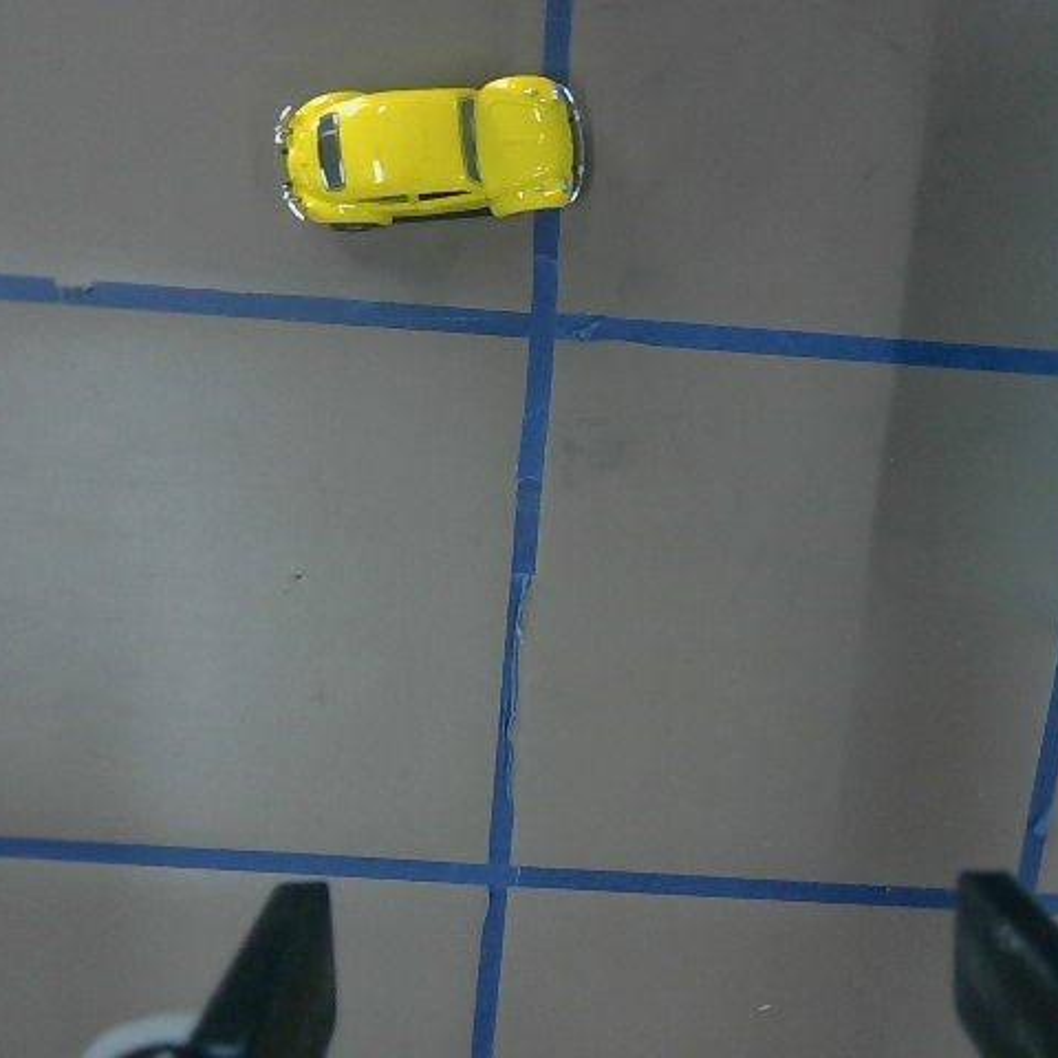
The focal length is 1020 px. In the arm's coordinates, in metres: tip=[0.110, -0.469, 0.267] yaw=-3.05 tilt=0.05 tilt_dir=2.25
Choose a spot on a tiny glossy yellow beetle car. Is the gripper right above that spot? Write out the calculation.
Tiny glossy yellow beetle car: at (366, 159)
Where the gripper would land: (574, 583)
Offset right in the image ≈ -0.072 m
Offset up in the image ≈ 0.163 m
Image right, in the arm's axes = (cos(yaw), sin(yaw)) = (cos(-3.05), sin(-3.05)) = (-0.996, -0.091)
Image up, in the arm's axes = (-sin(yaw), cos(yaw)) = (0.091, -0.996)
Move = offset right × image right + offset up × image up = -0.072 × (-0.996, -0.091) + 0.163 × (0.091, -0.996) = (0.087, -0.156) m
New position = tip + move = (0.110, -0.469) + (0.087, -0.156) = (0.197, -0.625) m
Length of the move = √(0.087² + (-0.156)²) = 0.179 m
Lined up (within 0.02 m)? 0.179 ≥ 0.02, so no
